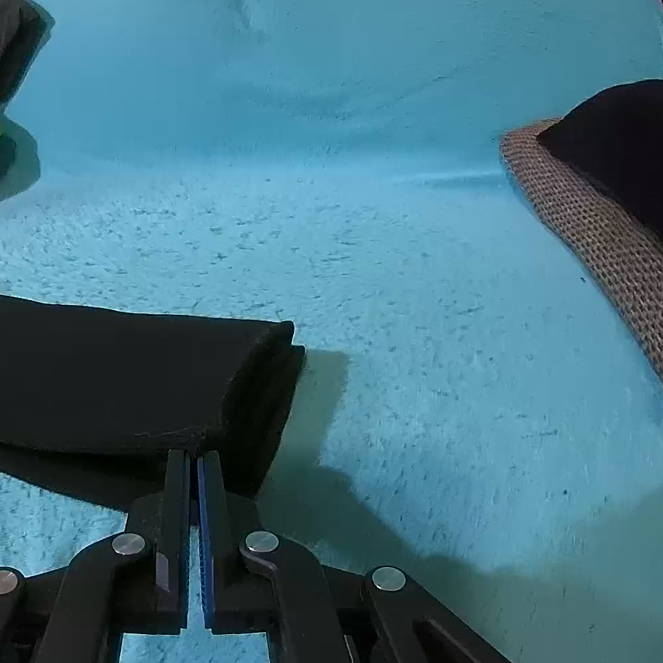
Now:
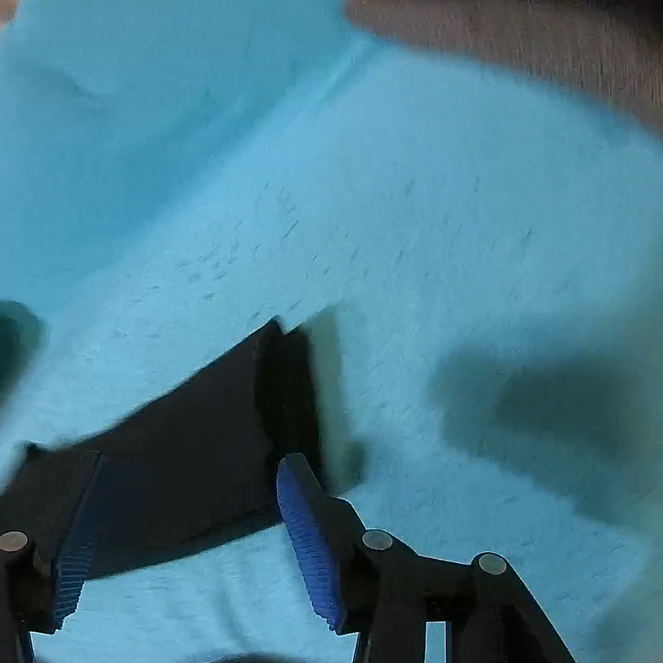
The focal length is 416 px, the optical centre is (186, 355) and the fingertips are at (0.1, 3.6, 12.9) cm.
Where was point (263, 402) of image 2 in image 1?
[237, 390]
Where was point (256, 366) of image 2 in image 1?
[250, 353]
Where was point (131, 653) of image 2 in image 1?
out of view
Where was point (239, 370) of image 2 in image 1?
[225, 343]
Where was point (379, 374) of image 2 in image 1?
[365, 445]
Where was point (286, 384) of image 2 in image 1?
[267, 389]
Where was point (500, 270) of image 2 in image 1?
[512, 442]
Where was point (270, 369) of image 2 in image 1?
[262, 366]
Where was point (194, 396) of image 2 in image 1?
[158, 333]
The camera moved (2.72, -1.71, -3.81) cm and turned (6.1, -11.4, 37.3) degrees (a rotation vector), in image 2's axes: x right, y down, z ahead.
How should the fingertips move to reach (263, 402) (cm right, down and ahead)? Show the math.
Same point in image 1: (237, 390)
Lens distortion: small
With the camera's turn undone = (237, 390) rotated by (-6.1, 11.4, -37.3) degrees = (346, 367)
Shift in x = 346 - 263 = 83 px
Pixels from centre = 346 - 186 = 160 px
Depth = (focal length * move right - pixels from centre * move ahead) / shift = (416 * 2.72 - 160 * (-3.81)) / 83 = (1131.52 - (-609.6)) / 83 = 1741.12 / 83 = 21.0 cm
Right of the camera = (x - centre x) * depth / focal length = (263 - 186) * 21.0 / 416 = 3.9 cm
Down from the camera = (y - centre y) * depth / focal length = (402 - 355) * 21.0 / 416 = 2.4 cm
From the fingertips = (right, down, depth) - fingertips = (3.9, 2.4, 21.0) - (0.1, 3.6, 12.9) = (3.8, -1.2, 8.1) cm
Between the fingers? no
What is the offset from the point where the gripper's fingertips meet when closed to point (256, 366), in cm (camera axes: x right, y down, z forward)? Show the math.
Same point in image 1: (250, 353)
Lens distortion: small
With the camera's turn undone = (250, 353) rotated by (-6.1, 11.4, -37.3) degrees = (332, 328)
Shift in x = 332 - 256 = 76 px
Pixels from centre = 332 - 186 = 146 px
Depth = (focal length * move right - pixels from centre * move ahead) / shift = (416 * 2.72 - 146 * (-3.81)) / 76 = (1131.52 - (-556.26)) / 76 = 1687.78 / 76 = 22.2 cm
Right of the camera = (x - centre x) * depth / focal length = (256 - 186) * 22.2 / 416 = 3.7 cm
Down from the camera = (y - centre y) * depth / focal length = (366 - 355) * 22.2 / 416 = 0.6 cm
From the fingertips = (right, down, depth) - fingertips = (3.7, 0.6, 22.2) - (0.1, 3.6, 12.9) = (3.6, -3.0, 9.3) cm
Between the fingers? no
